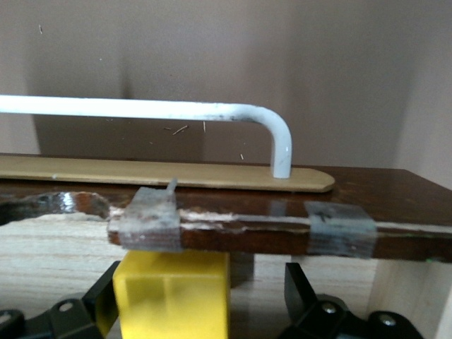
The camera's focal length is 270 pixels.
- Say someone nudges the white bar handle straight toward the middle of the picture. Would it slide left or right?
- right
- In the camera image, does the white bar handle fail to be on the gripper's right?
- yes
